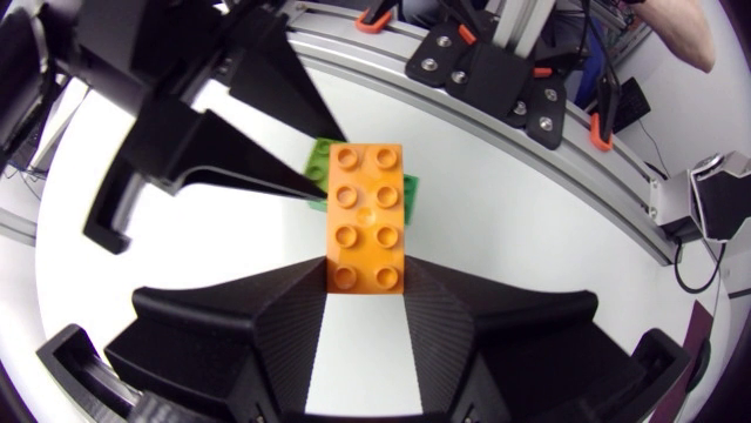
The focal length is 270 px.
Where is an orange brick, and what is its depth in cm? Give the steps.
Location: (366, 176)
Edge pixels: (364, 145), (364, 293)
Apparent size = 293 - 145 = 148 px
Actual size ≈ 6.4 cm
Distance = focal length · actual size / apparent size = 270 · 6.4 / 148 = 11.7 cm
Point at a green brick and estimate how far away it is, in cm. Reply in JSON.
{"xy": [317, 169], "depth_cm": 14.2}
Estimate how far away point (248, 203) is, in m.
0.241
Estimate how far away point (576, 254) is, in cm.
19.8
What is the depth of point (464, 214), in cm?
22.2
